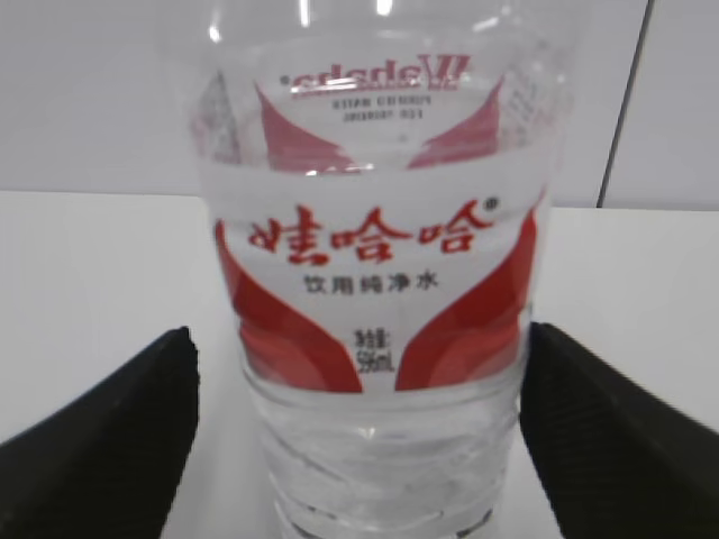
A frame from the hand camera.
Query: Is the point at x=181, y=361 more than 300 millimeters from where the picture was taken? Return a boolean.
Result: false
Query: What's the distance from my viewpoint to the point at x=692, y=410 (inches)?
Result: about 8.1 inches
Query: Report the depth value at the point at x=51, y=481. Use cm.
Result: about 6.8 centimeters
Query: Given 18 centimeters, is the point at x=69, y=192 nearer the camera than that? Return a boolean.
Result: false
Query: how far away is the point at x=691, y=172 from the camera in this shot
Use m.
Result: about 0.322 meters
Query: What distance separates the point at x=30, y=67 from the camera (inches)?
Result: about 12.4 inches
